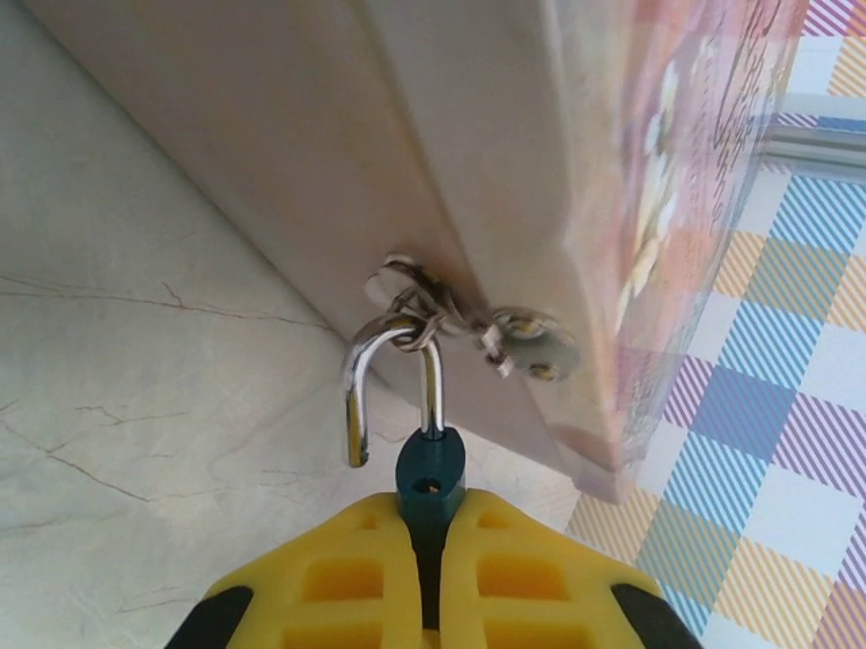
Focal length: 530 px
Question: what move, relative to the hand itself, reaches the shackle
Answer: Left: 0.6 centimeters, then up: 3.5 centimeters, then forward: 0.8 centimeters.

